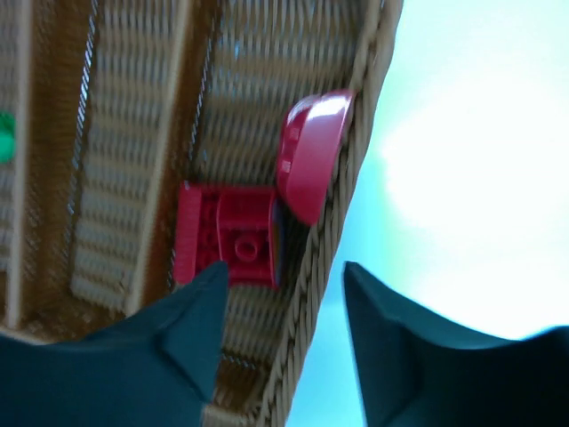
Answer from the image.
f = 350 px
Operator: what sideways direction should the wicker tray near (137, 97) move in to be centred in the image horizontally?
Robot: right
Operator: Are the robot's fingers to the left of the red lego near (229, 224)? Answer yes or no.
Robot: no
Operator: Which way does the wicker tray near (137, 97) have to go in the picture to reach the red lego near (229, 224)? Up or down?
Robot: down
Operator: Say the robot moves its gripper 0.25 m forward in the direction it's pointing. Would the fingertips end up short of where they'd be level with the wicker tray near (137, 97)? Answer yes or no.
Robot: no
